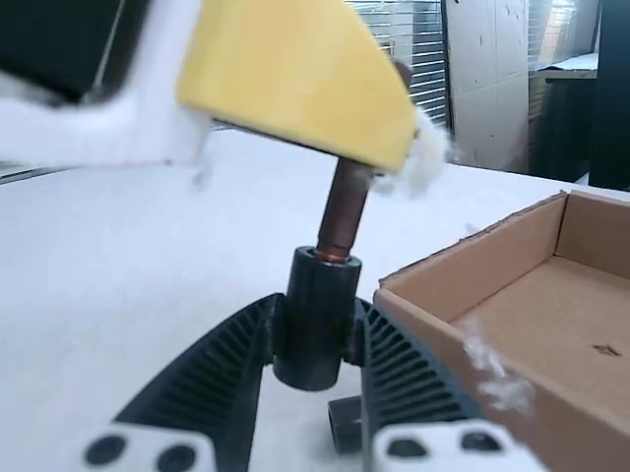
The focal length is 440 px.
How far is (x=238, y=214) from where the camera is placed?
0.388 m

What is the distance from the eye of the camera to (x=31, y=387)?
20.4 cm

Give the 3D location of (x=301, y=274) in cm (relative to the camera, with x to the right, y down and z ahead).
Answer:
(-0.6, 1.0, 11.2)

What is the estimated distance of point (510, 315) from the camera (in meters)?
0.230

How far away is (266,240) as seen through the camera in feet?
1.104

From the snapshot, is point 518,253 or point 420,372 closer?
point 420,372

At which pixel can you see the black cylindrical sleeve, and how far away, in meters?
(317, 296), 0.111 meters

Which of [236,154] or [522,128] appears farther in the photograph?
[522,128]

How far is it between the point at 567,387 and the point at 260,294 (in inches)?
6.46

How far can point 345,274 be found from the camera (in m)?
0.111

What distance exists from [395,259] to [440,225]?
0.067 meters

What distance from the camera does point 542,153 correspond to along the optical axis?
4.910ft

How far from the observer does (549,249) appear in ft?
0.884

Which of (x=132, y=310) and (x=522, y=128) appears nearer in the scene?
(x=132, y=310)

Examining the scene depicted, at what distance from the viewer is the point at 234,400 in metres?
0.086

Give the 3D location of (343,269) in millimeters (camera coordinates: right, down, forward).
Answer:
(5, 8, 111)

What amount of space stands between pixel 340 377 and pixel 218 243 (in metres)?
0.173
